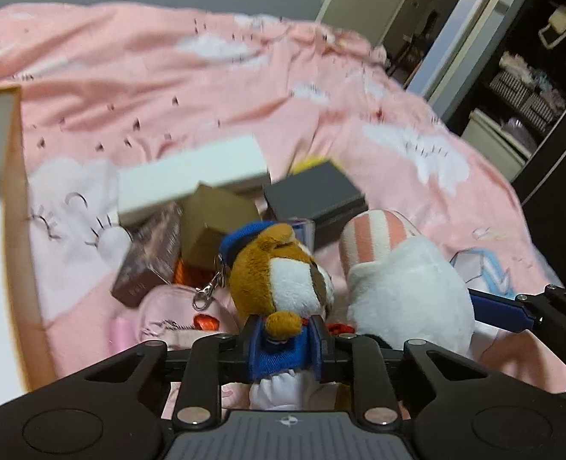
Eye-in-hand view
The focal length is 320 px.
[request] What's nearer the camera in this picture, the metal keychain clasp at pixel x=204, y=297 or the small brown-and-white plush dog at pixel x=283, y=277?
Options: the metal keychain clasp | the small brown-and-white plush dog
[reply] the small brown-and-white plush dog
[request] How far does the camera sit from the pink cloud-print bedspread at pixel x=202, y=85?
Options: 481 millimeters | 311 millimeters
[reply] 481 millimeters
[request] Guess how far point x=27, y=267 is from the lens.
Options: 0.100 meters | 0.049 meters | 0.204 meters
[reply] 0.204 meters
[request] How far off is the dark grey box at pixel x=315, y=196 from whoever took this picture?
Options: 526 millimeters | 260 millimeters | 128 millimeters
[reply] 260 millimeters
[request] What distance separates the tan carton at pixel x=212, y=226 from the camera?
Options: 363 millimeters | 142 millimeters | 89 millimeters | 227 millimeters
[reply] 227 millimeters
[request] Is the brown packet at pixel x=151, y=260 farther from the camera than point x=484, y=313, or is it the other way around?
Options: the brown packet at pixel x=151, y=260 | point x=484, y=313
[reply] the brown packet at pixel x=151, y=260
